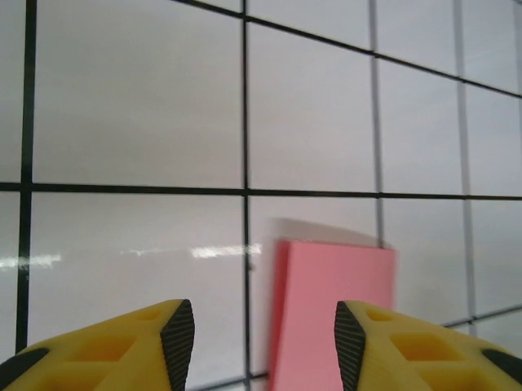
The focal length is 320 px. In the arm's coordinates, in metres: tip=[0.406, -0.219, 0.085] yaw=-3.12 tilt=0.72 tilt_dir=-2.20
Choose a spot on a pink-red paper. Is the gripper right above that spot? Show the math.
Pink-red paper: at (318, 274)
Where the gripper would land: (191, 277)
Offset right in the image ≈ 0.078 m
Offset up in the image ≈ -0.004 m
Image right, in the arm's axes = (cos(yaw), sin(yaw)) = (cos(-3.12), sin(-3.12)) = (-1.000, -0.022)
Image up, in the arm's axes = (-sin(yaw), cos(yaw)) = (0.022, -1.000)
Move = offset right × image right + offset up × image up = 0.078 × (-1.000, -0.022) + (-0.004) × (0.022, -1.000) = (-0.078, 0.002) m
New position = tip + move = (0.406, -0.219) + (-0.078, 0.002) = (0.328, -0.217) m
Distance to move = √((-0.078)² + 0.002²) = 0.078 m
Lined up (within 0.02 m)? 0.078 ≥ 0.02, so no
